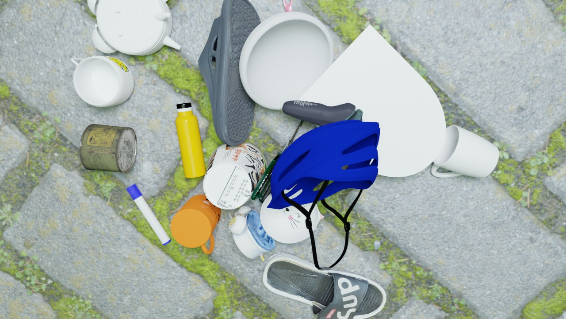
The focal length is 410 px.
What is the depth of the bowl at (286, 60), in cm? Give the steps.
Edge pixels: (319, 20), (248, 95)
Actual size parallel to the image plane ≈ 18.5 cm
Apparent size = sqrt((319 - 248)^2 + (95 - 20)^2) = 103 px
Distance from the camera = focal length * actual size / apparent size = 410 * 18.5 / 103 = 73.6 cm
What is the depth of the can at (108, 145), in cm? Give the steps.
Edge pixels: (79, 149), (136, 149)
Actual size parallel to the image plane ≈ 11.1 cm
Apparent size = 136 - 79 = 57 px
Distance from the camera = focal length * actual size / apparent size = 410 * 11.1 / 57 = 79.8 cm
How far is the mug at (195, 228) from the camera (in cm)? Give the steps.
Edge pixels: (204, 194), (186, 247)
Actual size parallel to the image plane ≈ 11.0 cm
Apparent size = sqrt((204 - 186)^2 + (247 - 194)^2) = 56 px
Distance from the camera = focal length * actual size / apparent size = 410 * 11.0 / 56 = 80.5 cm
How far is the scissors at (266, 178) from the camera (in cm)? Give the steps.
Edge pixels: (301, 120), (260, 202)
Actual size parallel to the image plane ≈ 18.0 cm
Apparent size = sqrt((301 - 260)^2 + (202 - 120)^2) = 92 px
Distance from the camera = focal length * actual size / apparent size = 410 * 18.0 / 92 = 80.2 cm
